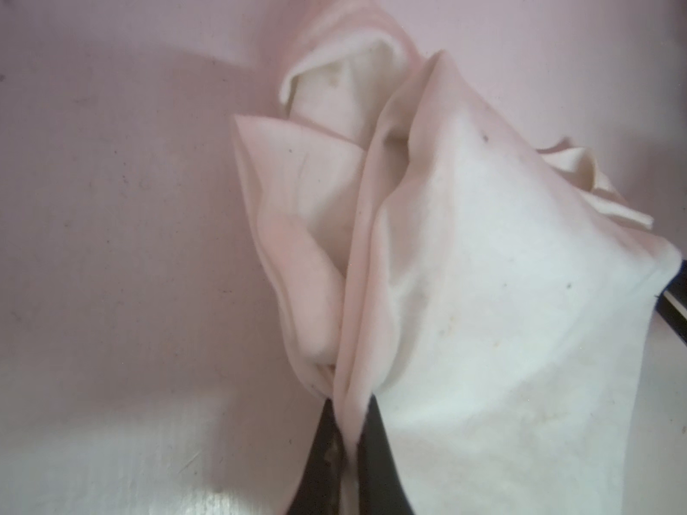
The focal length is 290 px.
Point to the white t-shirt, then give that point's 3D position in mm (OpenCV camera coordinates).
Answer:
(483, 276), at (45, 6, 94)

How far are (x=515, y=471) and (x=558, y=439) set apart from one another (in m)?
0.03

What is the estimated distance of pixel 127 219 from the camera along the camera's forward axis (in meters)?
0.10

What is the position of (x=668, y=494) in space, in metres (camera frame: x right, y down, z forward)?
(0.276, 0.188, 0.250)

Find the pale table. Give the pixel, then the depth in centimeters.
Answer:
[81, 223], 9.5 centimeters

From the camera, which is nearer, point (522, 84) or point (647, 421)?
point (522, 84)

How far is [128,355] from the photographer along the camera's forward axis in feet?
0.33

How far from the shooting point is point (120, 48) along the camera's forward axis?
0.10 meters

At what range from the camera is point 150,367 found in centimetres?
10.4

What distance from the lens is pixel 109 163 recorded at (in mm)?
97

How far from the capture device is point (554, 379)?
126 mm

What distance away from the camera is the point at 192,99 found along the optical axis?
0.349 feet

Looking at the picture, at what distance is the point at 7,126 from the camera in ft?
0.29

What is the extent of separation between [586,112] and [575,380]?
0.17 meters

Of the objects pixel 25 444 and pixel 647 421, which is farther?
pixel 647 421

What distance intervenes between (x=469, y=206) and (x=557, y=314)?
0.06 meters

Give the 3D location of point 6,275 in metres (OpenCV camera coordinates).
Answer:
(-0.105, 0.005, 0.088)

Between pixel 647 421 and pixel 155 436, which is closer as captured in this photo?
pixel 155 436

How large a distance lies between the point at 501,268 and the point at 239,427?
4.49 inches
